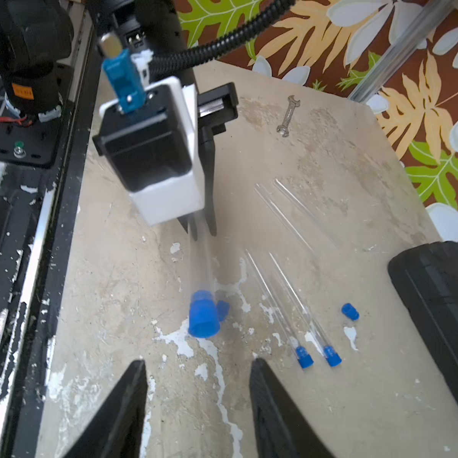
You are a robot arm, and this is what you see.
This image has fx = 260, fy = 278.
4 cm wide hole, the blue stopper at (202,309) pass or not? yes
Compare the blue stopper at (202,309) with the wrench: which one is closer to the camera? The blue stopper is closer.
